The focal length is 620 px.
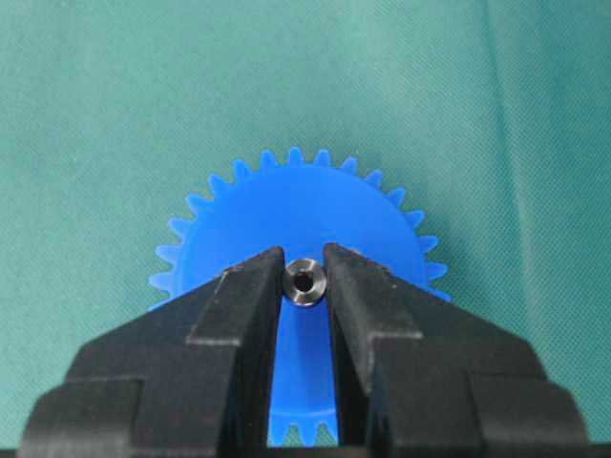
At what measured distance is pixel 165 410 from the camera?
0.077 meters

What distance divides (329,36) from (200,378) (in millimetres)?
181

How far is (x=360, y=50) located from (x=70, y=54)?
0.106 metres

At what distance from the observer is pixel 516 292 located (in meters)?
0.219

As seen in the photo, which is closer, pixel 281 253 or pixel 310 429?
pixel 281 253

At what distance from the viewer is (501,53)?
0.774ft

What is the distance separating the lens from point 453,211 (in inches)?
8.78

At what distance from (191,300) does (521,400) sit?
0.057m

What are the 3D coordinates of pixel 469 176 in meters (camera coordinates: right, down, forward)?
(0.061, -0.022, 0.226)

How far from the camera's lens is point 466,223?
0.222m

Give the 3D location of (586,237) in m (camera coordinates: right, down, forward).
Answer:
(0.103, 0.000, 0.224)

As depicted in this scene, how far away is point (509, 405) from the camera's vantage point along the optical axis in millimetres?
79

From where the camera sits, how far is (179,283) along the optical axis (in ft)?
0.576

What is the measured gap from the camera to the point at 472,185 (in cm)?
22.5

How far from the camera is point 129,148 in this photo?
21.9 cm

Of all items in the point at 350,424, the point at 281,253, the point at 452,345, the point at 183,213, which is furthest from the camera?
the point at 183,213

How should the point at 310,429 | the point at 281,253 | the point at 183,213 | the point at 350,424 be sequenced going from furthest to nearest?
1. the point at 183,213
2. the point at 310,429
3. the point at 281,253
4. the point at 350,424

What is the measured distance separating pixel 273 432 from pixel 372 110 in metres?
0.120

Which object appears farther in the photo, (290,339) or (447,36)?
(447,36)

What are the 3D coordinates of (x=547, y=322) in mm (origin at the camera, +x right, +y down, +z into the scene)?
(86, 30, 217)

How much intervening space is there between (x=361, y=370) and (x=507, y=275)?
0.431ft

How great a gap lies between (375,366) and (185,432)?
29mm
